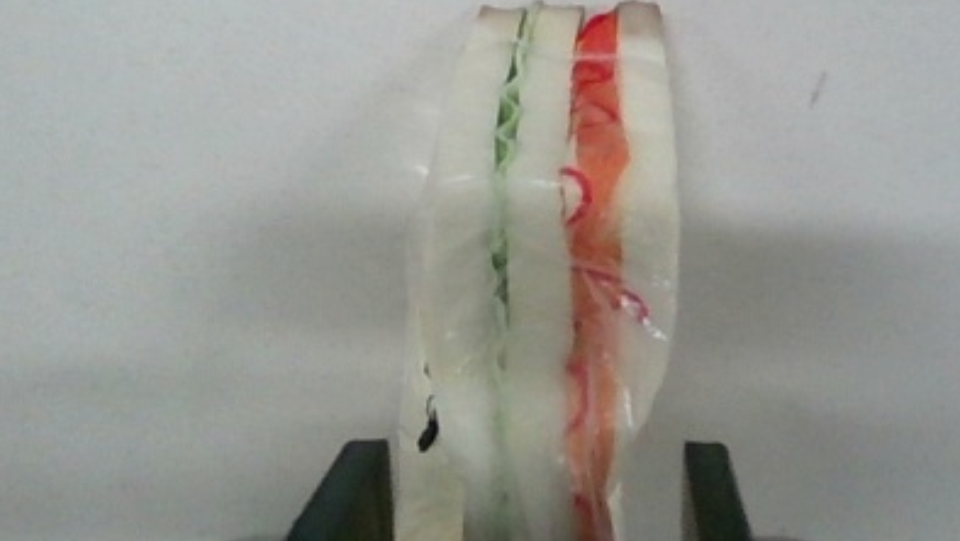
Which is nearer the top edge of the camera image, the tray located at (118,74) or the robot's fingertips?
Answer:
The tray located at (118,74).
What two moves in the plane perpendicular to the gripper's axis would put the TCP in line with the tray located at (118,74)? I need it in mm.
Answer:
Left by 106 mm / up by 67 mm.
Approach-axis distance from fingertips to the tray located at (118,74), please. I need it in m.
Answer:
About 0.076 m.
